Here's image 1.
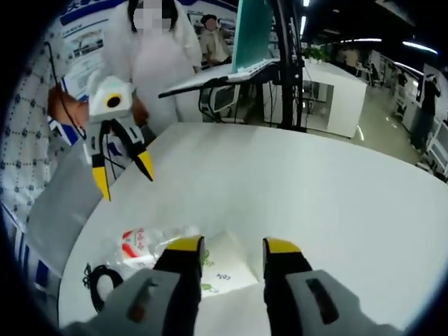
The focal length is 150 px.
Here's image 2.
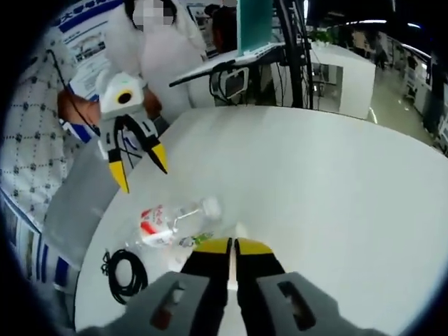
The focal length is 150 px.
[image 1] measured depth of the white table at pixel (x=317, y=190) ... 21.1 centimetres
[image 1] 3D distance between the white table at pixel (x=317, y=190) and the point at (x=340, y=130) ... 173.1 centimetres
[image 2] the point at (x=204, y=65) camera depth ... 36.4 centimetres
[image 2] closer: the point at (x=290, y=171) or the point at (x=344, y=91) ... the point at (x=290, y=171)
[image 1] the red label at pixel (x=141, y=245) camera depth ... 14.3 centimetres
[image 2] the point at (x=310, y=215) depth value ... 16.7 centimetres
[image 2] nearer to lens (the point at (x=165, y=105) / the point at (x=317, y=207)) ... the point at (x=317, y=207)
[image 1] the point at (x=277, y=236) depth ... 17.8 centimetres
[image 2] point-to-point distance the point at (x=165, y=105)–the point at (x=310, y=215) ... 71.3 centimetres
